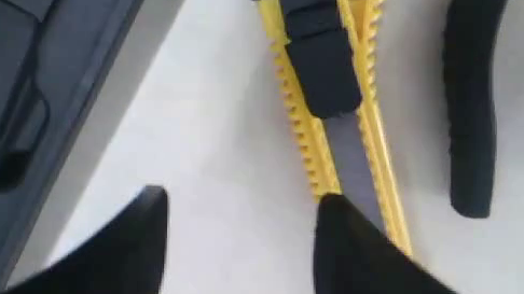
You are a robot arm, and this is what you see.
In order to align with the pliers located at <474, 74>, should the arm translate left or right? right
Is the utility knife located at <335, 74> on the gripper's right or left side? right
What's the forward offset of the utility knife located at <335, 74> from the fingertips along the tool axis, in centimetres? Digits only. 2.8
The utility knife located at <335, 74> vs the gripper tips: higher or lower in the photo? higher
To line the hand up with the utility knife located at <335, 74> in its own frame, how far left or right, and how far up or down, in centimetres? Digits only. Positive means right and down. [2.6, -3.1]
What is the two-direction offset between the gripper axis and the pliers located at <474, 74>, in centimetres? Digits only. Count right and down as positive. [6.0, -3.2]
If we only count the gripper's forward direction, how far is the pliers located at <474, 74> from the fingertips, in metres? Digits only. 0.026
